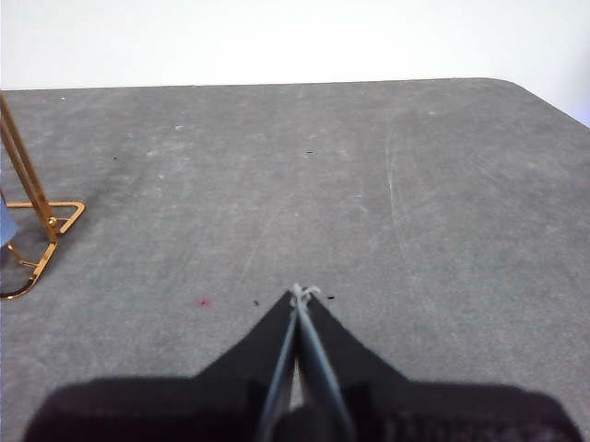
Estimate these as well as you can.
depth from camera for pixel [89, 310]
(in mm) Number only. 283
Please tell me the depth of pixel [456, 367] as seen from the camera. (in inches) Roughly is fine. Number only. 10
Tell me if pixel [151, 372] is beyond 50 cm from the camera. no
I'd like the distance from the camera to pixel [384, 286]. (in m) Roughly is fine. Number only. 0.30
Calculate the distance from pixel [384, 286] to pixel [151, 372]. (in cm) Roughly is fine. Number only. 16
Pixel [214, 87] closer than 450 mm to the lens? no
